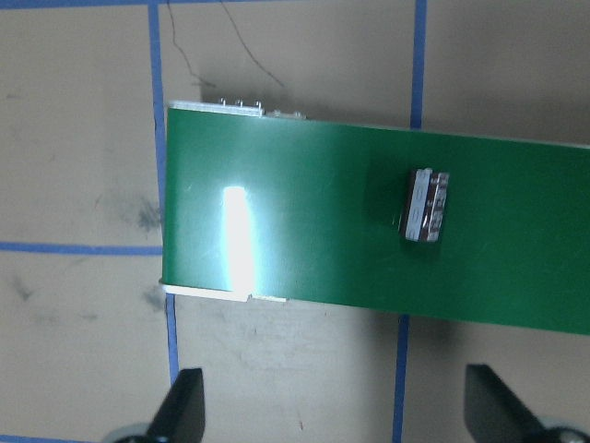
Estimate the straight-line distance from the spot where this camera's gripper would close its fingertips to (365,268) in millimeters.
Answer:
199

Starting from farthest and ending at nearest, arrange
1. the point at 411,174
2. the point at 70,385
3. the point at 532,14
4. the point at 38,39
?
the point at 70,385 → the point at 38,39 → the point at 532,14 → the point at 411,174

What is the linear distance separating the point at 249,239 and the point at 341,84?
16.7 centimetres

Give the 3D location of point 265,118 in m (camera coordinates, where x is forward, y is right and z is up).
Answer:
(0.338, -0.027, 0.081)

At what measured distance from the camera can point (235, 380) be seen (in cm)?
46.3

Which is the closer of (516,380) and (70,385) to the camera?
(516,380)

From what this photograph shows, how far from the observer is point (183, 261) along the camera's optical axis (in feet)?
1.20

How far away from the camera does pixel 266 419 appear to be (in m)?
0.47

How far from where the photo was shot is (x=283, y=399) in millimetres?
462

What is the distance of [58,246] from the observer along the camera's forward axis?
0.45 m

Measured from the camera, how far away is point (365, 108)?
39.7 cm

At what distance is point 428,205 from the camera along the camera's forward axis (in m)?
0.32

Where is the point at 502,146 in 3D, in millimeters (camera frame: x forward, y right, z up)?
(327, 156, 57)

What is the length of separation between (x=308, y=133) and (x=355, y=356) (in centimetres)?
24.2

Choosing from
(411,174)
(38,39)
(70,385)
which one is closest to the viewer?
(411,174)

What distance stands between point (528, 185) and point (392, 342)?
0.672 feet

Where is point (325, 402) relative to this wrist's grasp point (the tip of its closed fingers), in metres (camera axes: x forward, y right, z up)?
(0.298, 0.017, -0.137)

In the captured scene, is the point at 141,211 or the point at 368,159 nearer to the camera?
the point at 368,159

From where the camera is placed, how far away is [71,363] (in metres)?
0.48

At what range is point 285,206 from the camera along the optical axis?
0.35m

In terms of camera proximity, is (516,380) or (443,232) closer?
(443,232)

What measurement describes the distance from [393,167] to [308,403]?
0.28m

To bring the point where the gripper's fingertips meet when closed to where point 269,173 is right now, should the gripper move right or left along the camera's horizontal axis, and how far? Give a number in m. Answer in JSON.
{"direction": "left", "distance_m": 0.036}

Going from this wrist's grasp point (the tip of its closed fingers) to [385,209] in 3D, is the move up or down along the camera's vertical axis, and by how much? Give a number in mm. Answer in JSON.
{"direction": "up", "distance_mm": 67}

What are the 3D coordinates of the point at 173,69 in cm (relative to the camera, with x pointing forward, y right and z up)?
(40.5, -11.9, 14.3)

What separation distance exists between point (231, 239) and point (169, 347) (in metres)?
0.18

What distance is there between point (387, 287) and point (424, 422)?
0.642 feet
